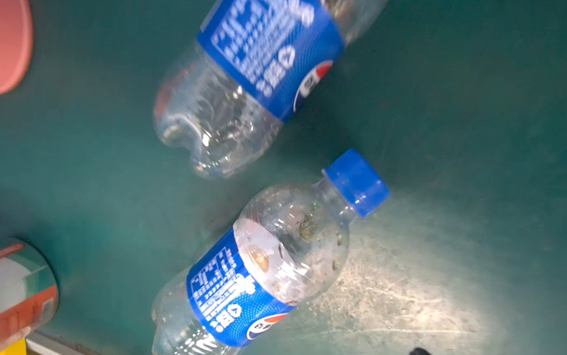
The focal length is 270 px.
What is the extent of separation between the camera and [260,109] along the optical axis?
125 mm

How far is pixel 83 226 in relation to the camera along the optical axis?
21.0cm

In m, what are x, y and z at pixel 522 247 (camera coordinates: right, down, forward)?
(0.137, 0.038, 0.167)

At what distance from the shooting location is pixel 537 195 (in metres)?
0.163

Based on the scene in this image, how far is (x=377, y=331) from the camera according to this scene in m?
0.185

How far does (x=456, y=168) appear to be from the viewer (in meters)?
0.167

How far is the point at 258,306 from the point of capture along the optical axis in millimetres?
132

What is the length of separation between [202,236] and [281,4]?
143 mm

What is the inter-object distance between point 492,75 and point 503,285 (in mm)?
112

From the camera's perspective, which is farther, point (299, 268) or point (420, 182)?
point (420, 182)

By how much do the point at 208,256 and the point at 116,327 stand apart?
0.488 feet

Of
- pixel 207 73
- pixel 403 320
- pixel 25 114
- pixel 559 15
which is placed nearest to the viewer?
pixel 207 73

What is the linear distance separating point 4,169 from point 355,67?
0.278 m

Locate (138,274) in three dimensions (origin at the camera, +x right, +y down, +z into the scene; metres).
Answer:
(-0.117, 0.073, 0.208)

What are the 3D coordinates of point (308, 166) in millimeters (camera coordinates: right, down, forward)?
(15, -5, 179)

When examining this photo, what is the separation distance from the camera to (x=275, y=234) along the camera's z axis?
0.134 meters

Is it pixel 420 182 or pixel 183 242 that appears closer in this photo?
pixel 420 182

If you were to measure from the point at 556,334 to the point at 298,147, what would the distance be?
186 mm

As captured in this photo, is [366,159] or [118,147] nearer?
[366,159]

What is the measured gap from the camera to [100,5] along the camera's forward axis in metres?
0.184

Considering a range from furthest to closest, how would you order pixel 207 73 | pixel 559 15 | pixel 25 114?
pixel 25 114, pixel 559 15, pixel 207 73

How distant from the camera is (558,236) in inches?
6.43

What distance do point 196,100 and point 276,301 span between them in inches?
3.76
